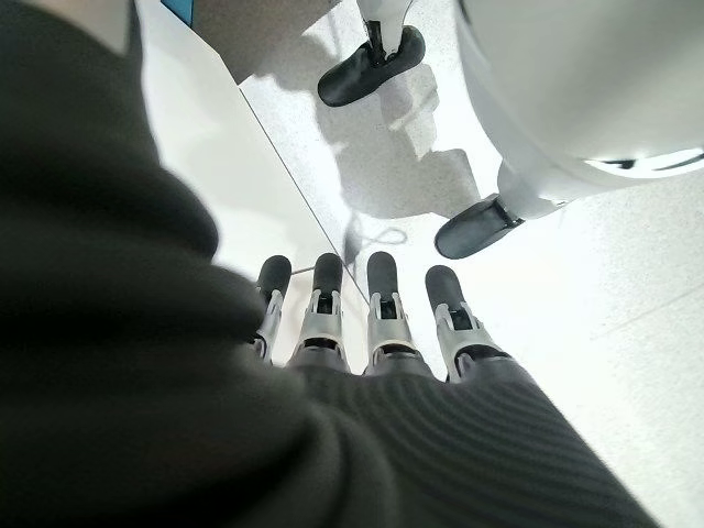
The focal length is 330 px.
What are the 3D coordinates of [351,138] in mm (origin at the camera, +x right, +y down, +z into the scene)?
(47, -222, 557)

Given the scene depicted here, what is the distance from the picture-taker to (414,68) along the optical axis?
1.718 feet

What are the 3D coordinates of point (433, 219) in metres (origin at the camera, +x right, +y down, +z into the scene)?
(0.180, -0.079, 0.535)

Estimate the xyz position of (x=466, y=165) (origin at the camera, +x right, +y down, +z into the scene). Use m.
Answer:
(0.226, -0.162, 0.517)

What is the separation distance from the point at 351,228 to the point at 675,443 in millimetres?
602

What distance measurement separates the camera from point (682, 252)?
45.9 cm

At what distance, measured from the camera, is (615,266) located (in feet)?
1.585

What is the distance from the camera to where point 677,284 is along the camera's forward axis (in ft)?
1.524

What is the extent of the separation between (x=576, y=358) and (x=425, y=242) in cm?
29.1

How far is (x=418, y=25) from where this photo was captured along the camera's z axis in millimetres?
515

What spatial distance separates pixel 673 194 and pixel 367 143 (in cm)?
45.0

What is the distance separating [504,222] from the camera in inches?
18.32

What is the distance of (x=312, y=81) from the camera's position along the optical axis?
0.566m

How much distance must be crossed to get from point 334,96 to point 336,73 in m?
0.034

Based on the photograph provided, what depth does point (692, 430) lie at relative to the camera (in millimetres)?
469

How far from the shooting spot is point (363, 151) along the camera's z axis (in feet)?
1.817

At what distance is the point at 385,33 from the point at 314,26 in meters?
0.205

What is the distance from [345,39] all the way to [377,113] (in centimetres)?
13.9
